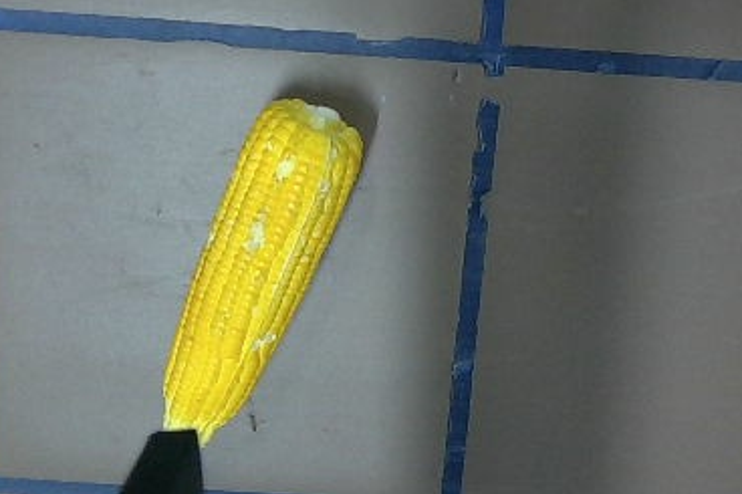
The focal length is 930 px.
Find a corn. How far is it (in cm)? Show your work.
Location: (301, 158)
Opposite edges: (203, 251), (304, 291)
Size in the image = √((304 - 203)² + (291 - 251)²) = 109 px
Physical size ≈ 4.7 cm
Depth = focal length × physical size / size in the image = 930 × 4.7 / 109 = 40.1 cm
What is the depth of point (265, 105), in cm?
43.3
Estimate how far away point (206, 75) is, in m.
0.430
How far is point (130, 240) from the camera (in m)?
0.447
